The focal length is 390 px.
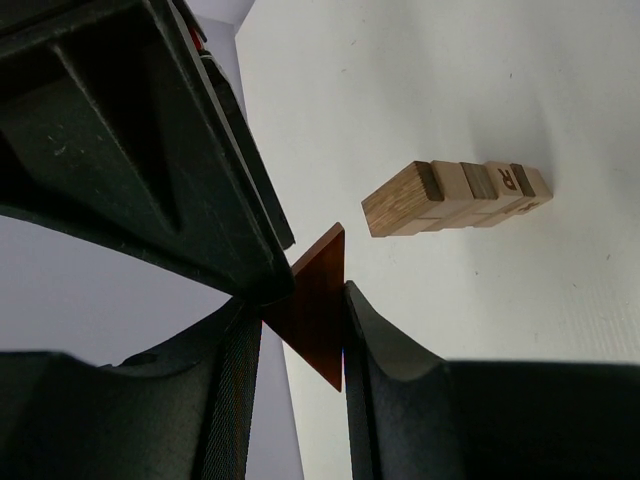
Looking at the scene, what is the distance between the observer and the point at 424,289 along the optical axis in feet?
1.440

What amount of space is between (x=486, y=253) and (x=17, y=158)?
368 mm

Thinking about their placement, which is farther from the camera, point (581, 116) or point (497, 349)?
point (497, 349)

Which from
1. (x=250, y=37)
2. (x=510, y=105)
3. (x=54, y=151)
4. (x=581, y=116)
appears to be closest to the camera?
(x=54, y=151)

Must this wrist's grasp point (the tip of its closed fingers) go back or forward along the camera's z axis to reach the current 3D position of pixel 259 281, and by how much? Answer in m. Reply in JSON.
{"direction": "back", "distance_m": 0.040}

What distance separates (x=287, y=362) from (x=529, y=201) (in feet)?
1.666

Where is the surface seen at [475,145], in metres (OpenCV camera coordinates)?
(0.154, -0.095, 0.382)

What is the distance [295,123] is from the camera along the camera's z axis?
0.643 meters

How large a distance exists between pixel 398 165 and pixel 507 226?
15.3cm

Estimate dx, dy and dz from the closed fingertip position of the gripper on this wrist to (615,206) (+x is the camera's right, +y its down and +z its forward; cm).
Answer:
(22.8, -4.5, 14.0)

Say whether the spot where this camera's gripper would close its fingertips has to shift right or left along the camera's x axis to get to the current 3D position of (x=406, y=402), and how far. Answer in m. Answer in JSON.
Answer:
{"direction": "right", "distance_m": 0.016}

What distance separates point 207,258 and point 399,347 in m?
0.055

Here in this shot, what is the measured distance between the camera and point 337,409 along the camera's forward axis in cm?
58.0

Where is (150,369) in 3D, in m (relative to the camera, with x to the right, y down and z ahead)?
(-0.029, 0.022, 0.068)

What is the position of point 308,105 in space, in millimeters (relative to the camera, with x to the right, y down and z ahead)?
(-16, -214, 611)

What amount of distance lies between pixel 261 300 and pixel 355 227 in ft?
1.386

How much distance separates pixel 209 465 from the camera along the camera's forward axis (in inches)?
3.11

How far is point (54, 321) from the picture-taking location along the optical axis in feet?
1.774

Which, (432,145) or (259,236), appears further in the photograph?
(432,145)

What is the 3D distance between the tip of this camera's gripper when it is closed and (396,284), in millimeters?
340

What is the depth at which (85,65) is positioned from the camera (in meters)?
0.087

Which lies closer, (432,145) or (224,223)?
(224,223)

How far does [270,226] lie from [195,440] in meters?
0.056

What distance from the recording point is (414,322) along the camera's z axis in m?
0.453

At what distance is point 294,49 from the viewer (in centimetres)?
63.7

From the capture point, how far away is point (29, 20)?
7.9 centimetres

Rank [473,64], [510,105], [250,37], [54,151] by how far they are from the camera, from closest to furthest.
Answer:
[54,151]
[510,105]
[473,64]
[250,37]
